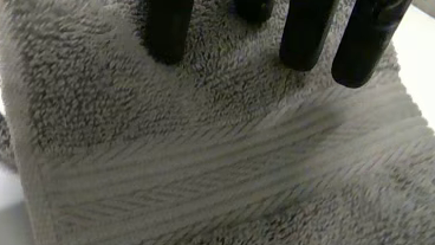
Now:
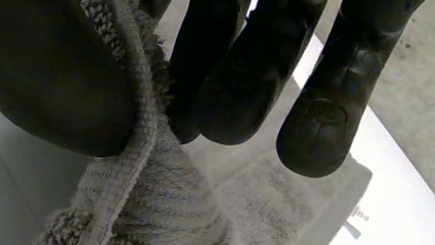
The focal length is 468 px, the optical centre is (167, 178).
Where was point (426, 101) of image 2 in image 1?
out of view
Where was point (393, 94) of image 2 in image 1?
out of view
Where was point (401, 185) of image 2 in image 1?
out of view
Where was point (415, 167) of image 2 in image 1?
out of view
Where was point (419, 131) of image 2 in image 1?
out of view
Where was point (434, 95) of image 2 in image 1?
out of view
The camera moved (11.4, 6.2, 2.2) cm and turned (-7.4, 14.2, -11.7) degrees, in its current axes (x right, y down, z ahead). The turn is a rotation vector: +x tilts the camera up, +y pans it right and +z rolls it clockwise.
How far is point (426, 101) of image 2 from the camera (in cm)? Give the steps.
Same point in image 1: out of view, so can't triangulate
Estimated depth ≈ 56.7 cm
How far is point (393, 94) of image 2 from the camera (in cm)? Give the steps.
Same point in image 1: out of view, so can't triangulate
Estimated depth ≈ 58.7 cm
